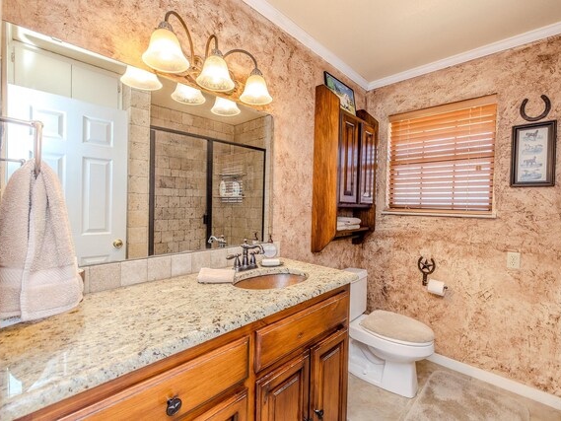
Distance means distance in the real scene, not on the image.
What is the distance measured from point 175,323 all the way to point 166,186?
705 mm

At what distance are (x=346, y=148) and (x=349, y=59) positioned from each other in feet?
2.58

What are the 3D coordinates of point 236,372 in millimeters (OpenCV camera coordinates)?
(-140, 517, 861)

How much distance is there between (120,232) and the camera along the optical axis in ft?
3.81

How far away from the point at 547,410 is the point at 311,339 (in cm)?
187

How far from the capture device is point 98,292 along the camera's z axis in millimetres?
1070

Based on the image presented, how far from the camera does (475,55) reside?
203 cm

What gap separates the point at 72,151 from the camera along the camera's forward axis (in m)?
1.04

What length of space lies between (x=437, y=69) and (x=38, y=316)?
113 inches

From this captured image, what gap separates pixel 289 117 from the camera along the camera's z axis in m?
1.89

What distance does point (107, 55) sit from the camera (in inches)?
44.0

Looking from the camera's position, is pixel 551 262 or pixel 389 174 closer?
pixel 551 262

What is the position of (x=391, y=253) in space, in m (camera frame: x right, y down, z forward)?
(1.04, 0.41, 2.46)

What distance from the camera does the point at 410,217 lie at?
2.37 m

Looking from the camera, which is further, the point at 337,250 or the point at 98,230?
the point at 337,250

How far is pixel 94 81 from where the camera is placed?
3.60 ft

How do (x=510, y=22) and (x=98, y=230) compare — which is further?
(x=510, y=22)

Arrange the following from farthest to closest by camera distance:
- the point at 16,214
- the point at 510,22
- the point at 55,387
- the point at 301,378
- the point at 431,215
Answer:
the point at 431,215 > the point at 510,22 > the point at 301,378 > the point at 16,214 > the point at 55,387

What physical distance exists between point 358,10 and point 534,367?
8.71 ft

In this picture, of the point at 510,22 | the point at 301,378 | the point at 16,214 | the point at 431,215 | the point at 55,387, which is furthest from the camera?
the point at 431,215

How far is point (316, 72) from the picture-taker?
6.87 ft

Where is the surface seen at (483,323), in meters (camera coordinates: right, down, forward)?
(1.56, 0.87, 2.00)

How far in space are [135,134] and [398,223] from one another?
85.5 inches
